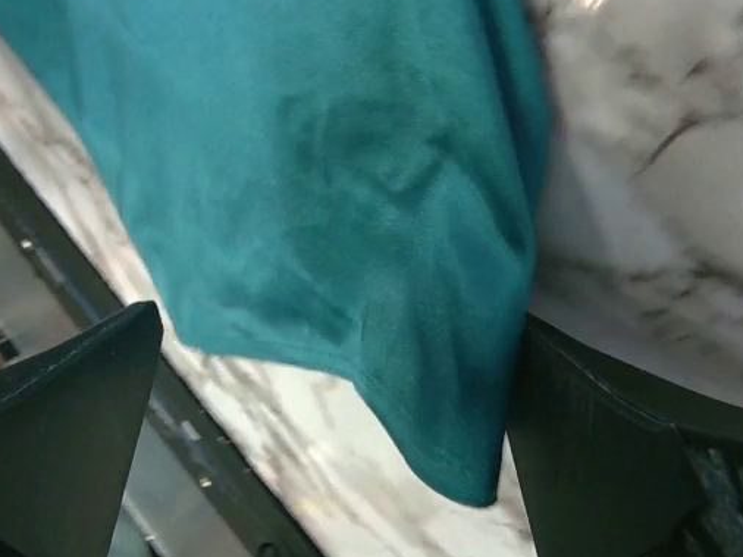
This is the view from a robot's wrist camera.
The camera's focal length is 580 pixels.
Fingertips: closer than 3 cm to the cloth near column 292, row 69? No
